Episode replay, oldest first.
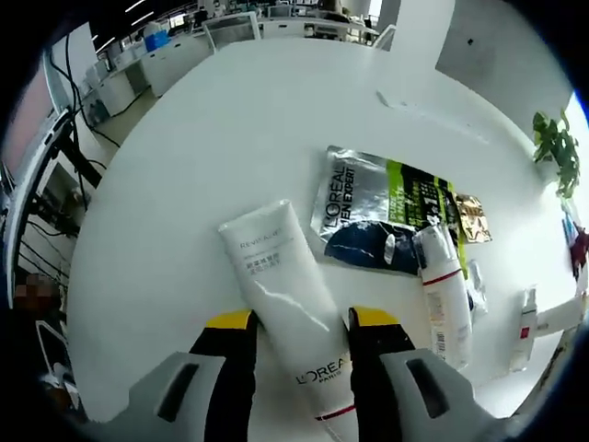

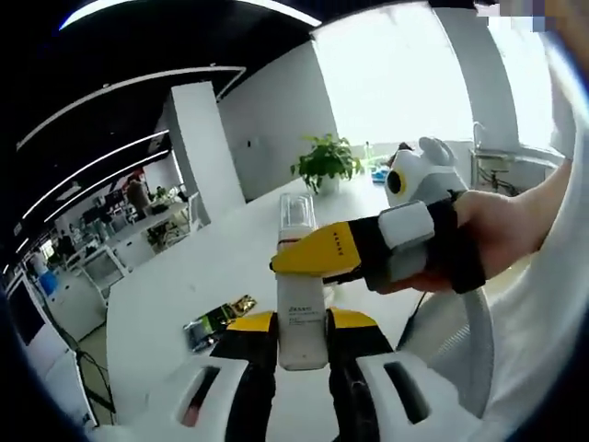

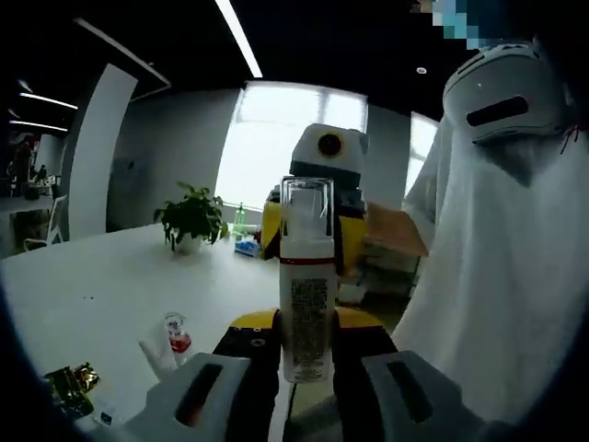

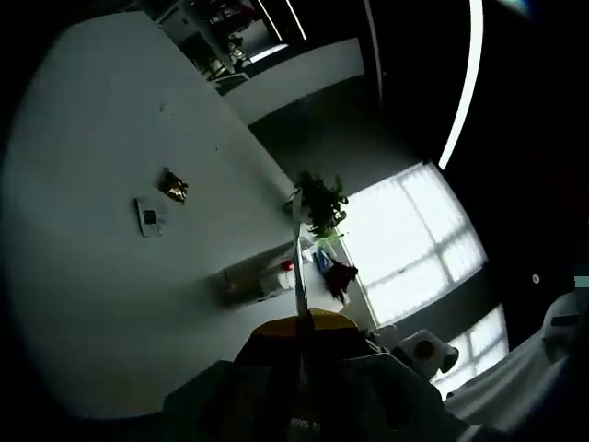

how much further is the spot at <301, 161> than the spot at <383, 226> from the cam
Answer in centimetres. Around 53 cm.
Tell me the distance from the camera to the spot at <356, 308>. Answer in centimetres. Around 215 cm.
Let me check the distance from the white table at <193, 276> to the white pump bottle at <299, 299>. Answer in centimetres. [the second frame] Around 68 cm.
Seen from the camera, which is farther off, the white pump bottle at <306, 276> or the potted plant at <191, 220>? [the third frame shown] The potted plant.
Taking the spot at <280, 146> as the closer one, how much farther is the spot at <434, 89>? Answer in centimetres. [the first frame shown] Around 15 cm.
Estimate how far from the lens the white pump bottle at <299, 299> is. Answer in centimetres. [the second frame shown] Around 11 cm.
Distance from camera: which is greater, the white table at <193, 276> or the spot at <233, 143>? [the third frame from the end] The spot at <233, 143>.
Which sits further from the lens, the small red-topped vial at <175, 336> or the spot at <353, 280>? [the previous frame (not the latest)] The spot at <353, 280>.
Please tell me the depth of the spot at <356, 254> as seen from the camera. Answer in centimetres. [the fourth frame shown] Around 242 cm.
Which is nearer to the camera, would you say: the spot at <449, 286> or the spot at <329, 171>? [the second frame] The spot at <449, 286>.
